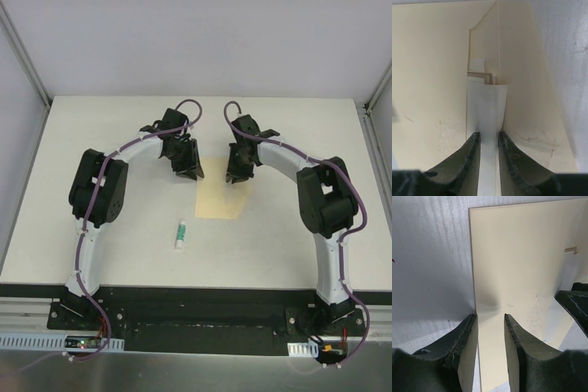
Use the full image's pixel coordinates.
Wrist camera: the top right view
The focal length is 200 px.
How much does the wrist need to advance for the fingertips to be even with the letter at (486,108)?
1.0 cm.
